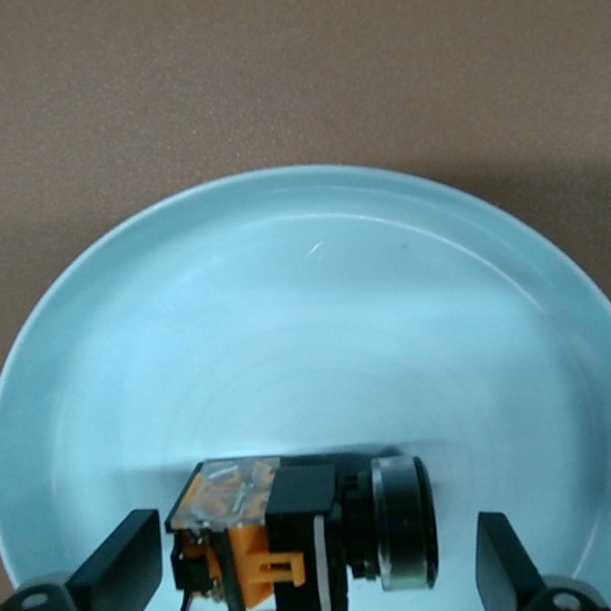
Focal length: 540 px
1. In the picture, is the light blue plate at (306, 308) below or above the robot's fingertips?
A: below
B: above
B
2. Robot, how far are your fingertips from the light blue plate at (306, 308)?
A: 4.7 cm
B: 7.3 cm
B
